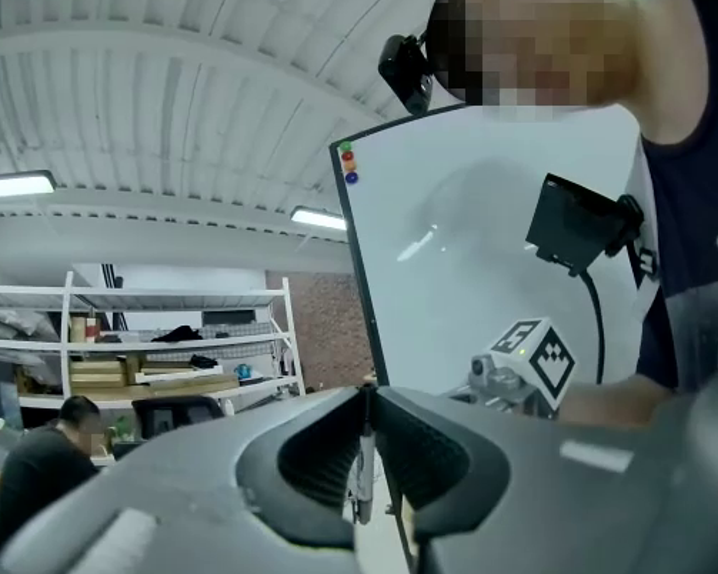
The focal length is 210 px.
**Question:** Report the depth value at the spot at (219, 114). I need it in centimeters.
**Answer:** 112.1 centimeters.

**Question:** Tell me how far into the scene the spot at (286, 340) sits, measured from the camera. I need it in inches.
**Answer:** 79.6 inches.

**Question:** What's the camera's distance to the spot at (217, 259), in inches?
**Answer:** 91.6 inches.

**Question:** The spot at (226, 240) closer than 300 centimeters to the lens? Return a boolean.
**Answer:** True

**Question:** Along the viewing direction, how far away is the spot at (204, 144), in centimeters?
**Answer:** 130.5 centimeters.

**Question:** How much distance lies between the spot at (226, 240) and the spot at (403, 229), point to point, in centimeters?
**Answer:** 265.6 centimeters.

